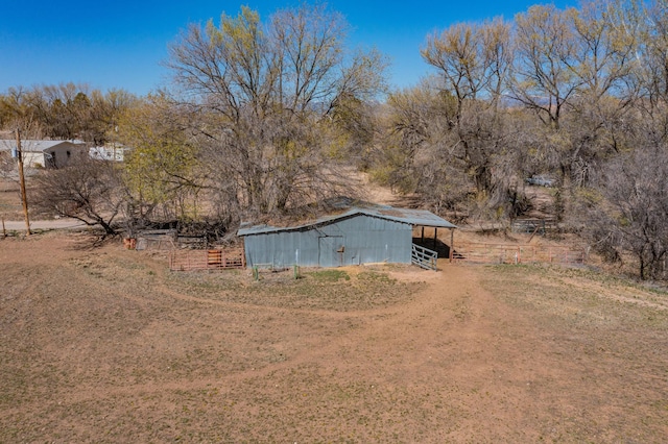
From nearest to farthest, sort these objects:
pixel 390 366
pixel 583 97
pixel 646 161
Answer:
pixel 390 366 → pixel 646 161 → pixel 583 97

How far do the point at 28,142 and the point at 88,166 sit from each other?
3460 cm

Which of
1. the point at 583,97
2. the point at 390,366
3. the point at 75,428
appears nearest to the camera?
the point at 75,428

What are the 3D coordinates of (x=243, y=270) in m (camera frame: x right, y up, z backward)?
(-4.56, -2.45, -22.64)

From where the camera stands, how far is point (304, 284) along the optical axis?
20.5m

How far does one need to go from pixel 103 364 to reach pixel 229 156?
1516 centimetres

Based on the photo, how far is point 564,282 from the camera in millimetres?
21125

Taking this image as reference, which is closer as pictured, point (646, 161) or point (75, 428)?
point (75, 428)

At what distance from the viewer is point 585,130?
29.0 m

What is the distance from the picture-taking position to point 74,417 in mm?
10344

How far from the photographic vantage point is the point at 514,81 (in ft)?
106

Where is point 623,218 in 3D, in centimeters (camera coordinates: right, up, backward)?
(1480, 19, -2292)

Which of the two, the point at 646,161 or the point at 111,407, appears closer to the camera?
the point at 111,407

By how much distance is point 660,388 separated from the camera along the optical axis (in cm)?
1183

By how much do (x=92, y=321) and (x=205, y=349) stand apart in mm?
5019

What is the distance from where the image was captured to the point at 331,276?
70.5 feet

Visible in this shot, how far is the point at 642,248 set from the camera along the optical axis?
870 inches

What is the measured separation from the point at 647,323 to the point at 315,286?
504 inches

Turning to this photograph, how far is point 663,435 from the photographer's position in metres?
9.87

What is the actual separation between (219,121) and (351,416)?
20.6m

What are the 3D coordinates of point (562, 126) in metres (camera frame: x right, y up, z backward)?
(15.79, 6.61, -31.06)

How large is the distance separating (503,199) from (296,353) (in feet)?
77.9

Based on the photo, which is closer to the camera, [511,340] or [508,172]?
[511,340]
